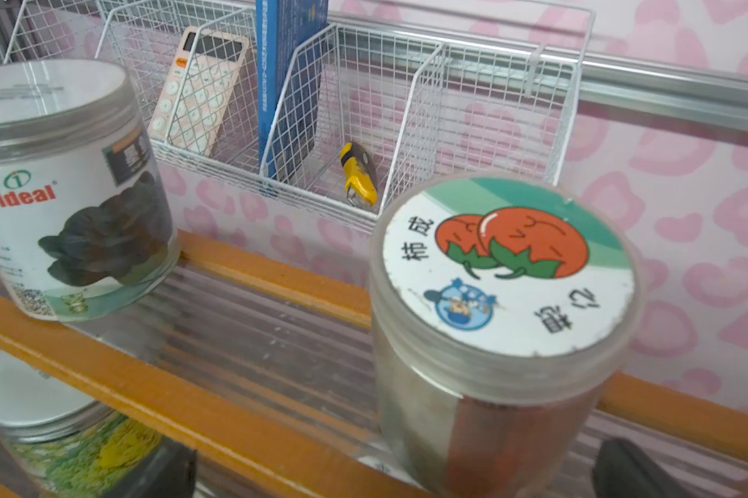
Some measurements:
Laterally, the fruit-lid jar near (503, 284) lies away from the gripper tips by 3cm right.
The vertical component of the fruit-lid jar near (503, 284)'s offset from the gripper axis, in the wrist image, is 2cm up.
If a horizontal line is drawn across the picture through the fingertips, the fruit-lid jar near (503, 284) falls above it.
